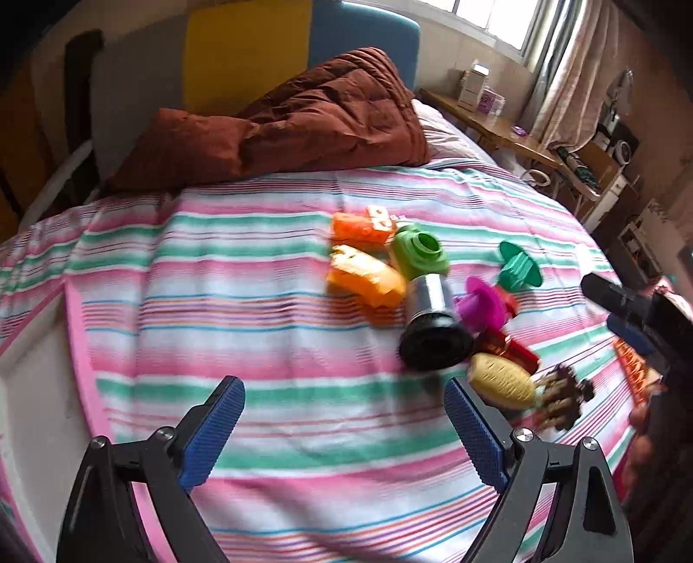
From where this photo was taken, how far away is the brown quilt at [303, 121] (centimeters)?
28.1 cm
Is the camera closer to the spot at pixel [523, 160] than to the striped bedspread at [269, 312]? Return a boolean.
false
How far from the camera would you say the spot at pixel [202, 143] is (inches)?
9.4 in
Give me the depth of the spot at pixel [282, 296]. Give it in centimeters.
21.5 cm
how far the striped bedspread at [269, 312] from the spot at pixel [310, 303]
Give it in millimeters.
34 mm
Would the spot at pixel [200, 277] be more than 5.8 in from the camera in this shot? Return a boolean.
true
